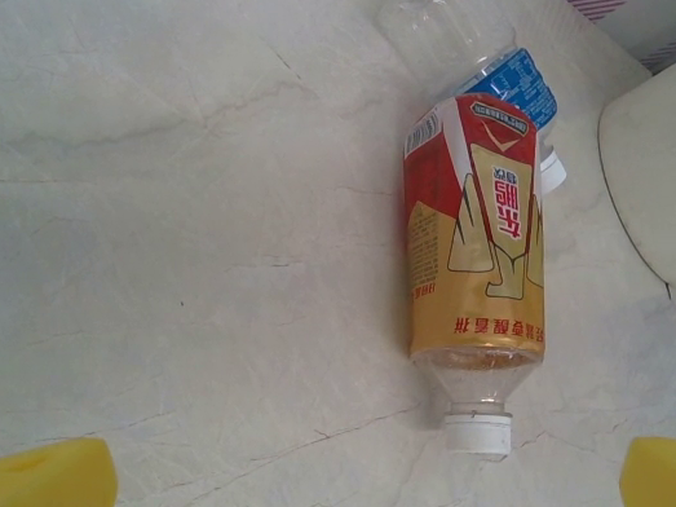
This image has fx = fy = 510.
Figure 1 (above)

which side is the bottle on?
right
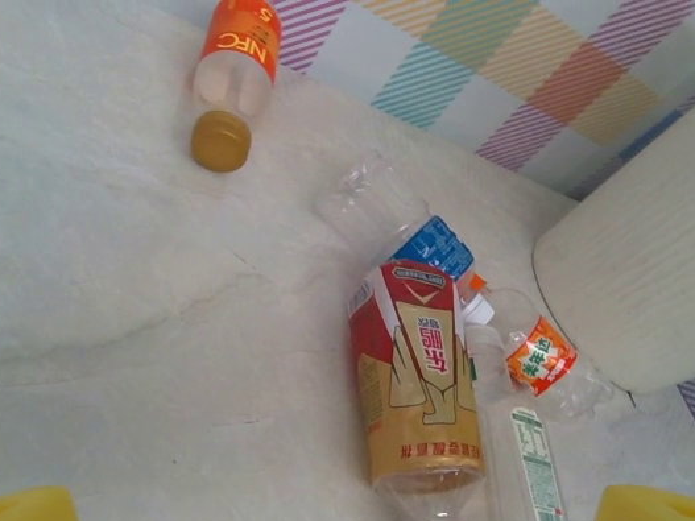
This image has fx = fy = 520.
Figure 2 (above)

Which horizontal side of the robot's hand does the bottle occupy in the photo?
left
